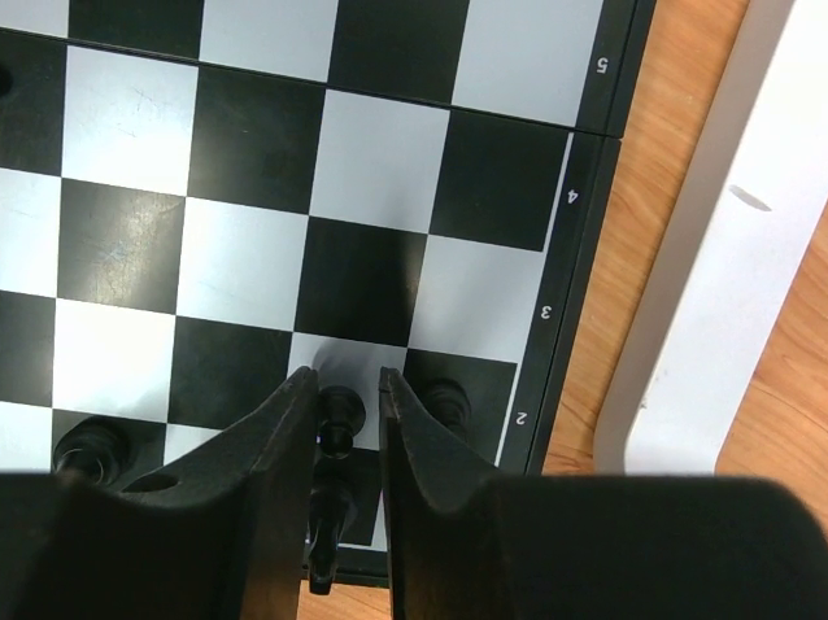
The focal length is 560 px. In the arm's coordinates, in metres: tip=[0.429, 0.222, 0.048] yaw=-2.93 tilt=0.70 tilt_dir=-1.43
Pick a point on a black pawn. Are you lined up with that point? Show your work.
Black pawn: at (341, 405)
Where the gripper would land, going straight down: (347, 374)
Offset right in the picture ~ -0.002 m
Offset up in the picture ~ -0.008 m
Picture right, in the arm's axes = (cos(yaw), sin(yaw)) = (cos(-2.93), sin(-2.93)) = (-0.978, -0.210)
Picture up, in the arm's axes = (-sin(yaw), cos(yaw)) = (0.210, -0.978)
Move = offset right * picture right + offset up * picture up = -0.002 * (-0.978, -0.210) + (-0.008) * (0.210, -0.978) = (0.000, 0.008) m
Goal = tip + move = (0.429, 0.222) + (0.000, 0.008) = (0.429, 0.230) m
Length of the move = sqrt(0.000**2 + 0.008**2) = 0.008 m
Lined up (within 0.02 m)? 0.008 < 0.02, so yes
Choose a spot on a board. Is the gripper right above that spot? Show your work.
Board: at (266, 187)
Where the gripper would land, going straight down: (347, 374)
Offset right in the picture ~ -0.020 m
Offset up in the picture ~ 0.050 m
Picture right, in the arm's axes = (cos(yaw), sin(yaw)) = (cos(-2.93), sin(-2.93)) = (-0.978, -0.210)
Picture up, in the arm's axes = (-sin(yaw), cos(yaw)) = (0.210, -0.978)
Move = offset right * picture right + offset up * picture up = -0.020 * (-0.978, -0.210) + 0.050 * (0.210, -0.978) = (0.030, -0.045) m
Goal = tip + move = (0.429, 0.222) + (0.030, -0.045) = (0.459, 0.177) m
Length of the move = sqrt(0.030**2 + (-0.045)**2) = 0.054 m
Lined up (within 0.02 m)? 0.054 >= 0.02, so no
